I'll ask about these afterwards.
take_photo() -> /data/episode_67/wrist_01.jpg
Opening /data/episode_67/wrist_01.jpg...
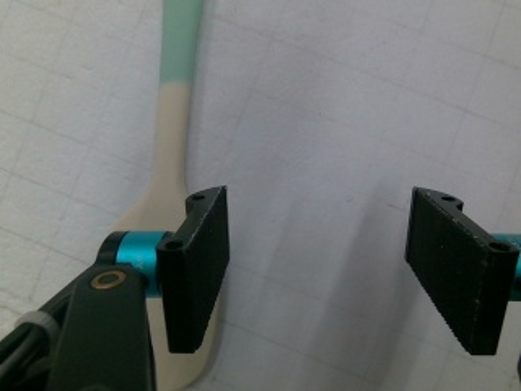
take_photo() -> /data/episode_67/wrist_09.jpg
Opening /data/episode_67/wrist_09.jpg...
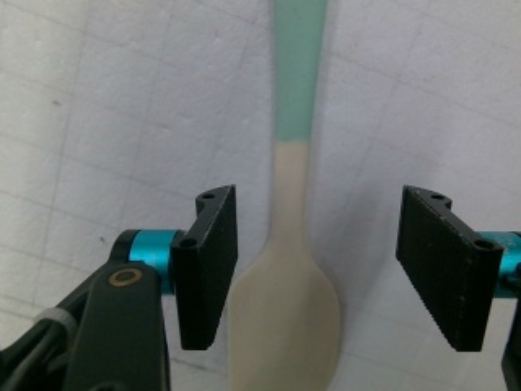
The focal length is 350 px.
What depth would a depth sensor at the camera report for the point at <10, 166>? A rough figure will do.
approx. 12 centimetres
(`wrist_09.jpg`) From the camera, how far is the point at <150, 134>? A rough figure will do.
approx. 12 centimetres
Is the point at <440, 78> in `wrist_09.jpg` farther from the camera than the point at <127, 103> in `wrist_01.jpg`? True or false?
false
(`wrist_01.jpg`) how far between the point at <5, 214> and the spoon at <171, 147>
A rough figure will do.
approx. 7 centimetres
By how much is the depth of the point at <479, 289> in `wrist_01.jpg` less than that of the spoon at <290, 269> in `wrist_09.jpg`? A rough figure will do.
6 centimetres
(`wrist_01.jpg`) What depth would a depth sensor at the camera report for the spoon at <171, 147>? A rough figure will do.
approx. 13 centimetres
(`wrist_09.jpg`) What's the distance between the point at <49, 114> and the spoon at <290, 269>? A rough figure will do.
approx. 9 centimetres
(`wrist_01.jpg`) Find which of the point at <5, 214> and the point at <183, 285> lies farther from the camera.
the point at <5, 214>
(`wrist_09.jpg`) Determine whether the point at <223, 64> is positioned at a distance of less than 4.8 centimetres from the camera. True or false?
false
